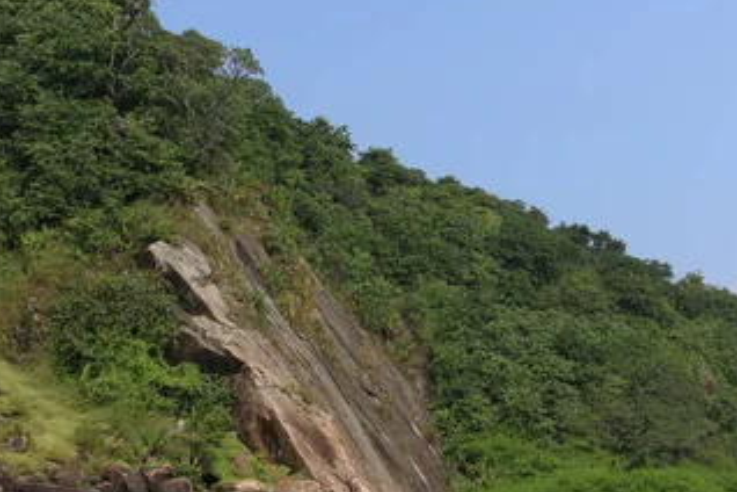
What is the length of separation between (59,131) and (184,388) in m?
10.0

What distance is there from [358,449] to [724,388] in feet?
74.9

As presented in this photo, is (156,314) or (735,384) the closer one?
(156,314)

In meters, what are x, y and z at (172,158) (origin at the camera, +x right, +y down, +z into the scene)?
(-5.60, -2.50, 33.83)

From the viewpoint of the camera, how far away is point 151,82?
35.7m

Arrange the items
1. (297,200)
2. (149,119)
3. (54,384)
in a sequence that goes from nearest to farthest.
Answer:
(54,384)
(149,119)
(297,200)

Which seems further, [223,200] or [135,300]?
[223,200]

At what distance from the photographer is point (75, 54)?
36411mm

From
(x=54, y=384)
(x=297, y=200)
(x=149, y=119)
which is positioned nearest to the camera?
(x=54, y=384)

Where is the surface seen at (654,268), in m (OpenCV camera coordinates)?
(15.68, 1.21, 63.19)

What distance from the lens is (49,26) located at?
37795 mm

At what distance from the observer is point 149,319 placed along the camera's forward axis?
2945 cm

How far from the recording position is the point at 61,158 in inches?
1299

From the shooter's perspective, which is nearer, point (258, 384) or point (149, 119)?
point (258, 384)

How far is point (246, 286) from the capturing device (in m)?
32.5

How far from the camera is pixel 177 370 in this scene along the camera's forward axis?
2868 centimetres

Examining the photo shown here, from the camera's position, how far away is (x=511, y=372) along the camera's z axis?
42310 mm

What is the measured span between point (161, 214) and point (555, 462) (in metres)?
15.1

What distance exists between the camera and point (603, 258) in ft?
197

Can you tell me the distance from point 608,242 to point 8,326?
43579 millimetres

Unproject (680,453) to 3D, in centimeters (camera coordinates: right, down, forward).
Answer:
(1094, 728, 4057)

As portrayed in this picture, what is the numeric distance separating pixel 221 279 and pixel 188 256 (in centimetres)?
106

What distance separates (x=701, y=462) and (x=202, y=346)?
20.0 m
